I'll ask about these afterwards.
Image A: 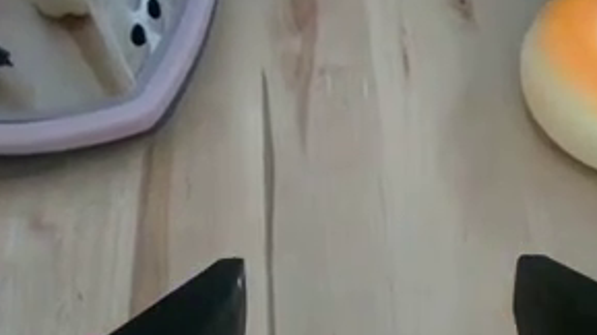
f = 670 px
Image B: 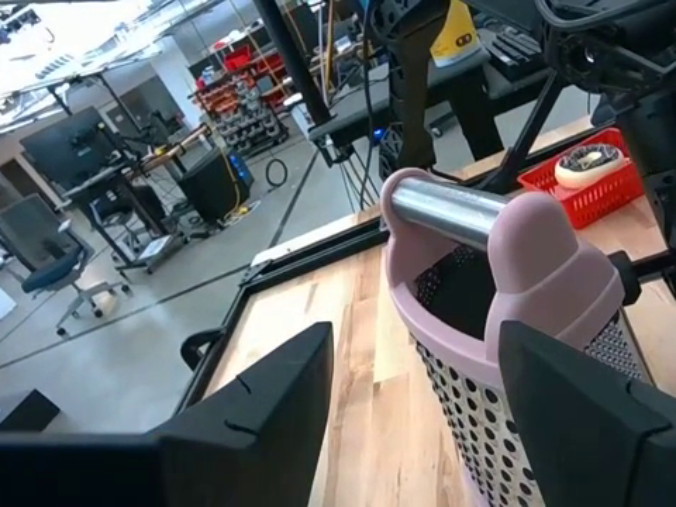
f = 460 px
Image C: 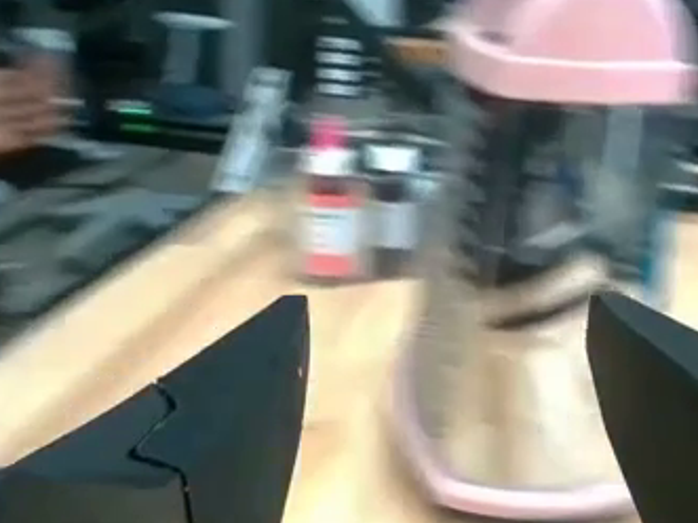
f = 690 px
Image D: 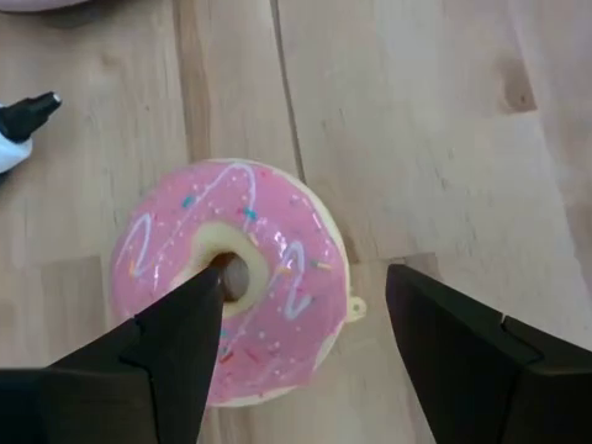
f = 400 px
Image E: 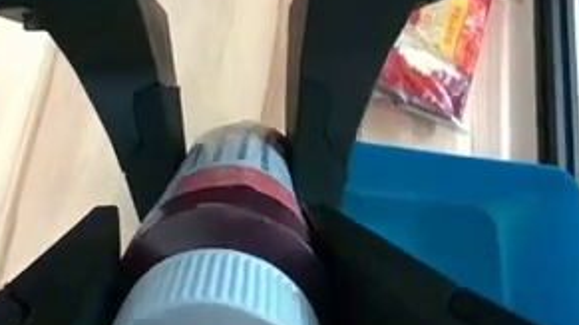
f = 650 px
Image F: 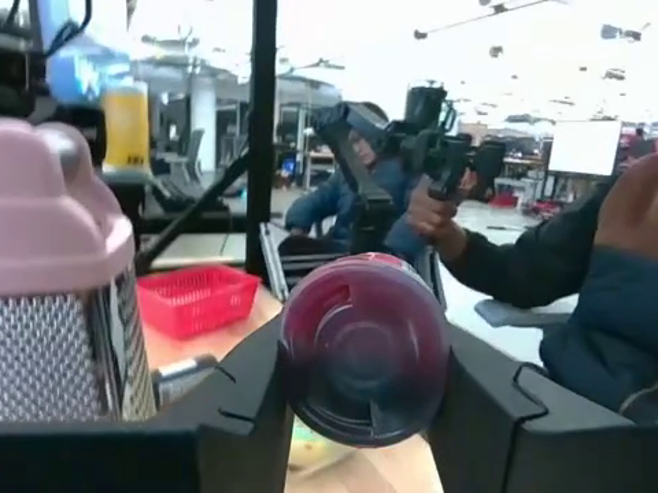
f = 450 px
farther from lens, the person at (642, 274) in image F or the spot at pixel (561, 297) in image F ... spot at pixel (561, 297) in image F
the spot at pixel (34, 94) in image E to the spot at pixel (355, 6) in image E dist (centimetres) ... 32
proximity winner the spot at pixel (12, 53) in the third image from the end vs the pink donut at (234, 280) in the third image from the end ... pink donut at (234, 280) in the third image from the end
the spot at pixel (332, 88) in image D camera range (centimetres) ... 16
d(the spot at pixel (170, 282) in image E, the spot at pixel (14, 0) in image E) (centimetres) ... 8
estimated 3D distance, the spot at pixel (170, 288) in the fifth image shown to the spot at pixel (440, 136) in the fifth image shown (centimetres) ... 44
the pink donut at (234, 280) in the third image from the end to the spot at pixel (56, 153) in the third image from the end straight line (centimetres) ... 11
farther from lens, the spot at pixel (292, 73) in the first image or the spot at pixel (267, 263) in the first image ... spot at pixel (292, 73) in the first image
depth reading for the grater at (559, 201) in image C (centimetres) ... 26
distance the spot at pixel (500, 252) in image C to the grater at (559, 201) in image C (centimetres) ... 3
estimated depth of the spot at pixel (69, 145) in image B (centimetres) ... 405
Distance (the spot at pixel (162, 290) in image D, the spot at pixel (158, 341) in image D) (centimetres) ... 7
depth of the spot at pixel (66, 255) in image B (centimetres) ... 390
